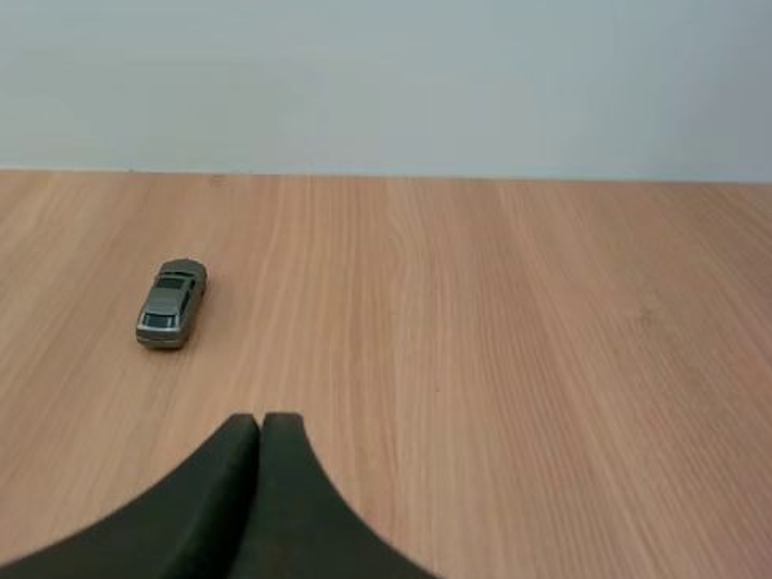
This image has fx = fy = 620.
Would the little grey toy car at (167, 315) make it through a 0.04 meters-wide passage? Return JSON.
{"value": true}
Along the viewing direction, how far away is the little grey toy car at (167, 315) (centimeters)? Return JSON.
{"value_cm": 31.5}
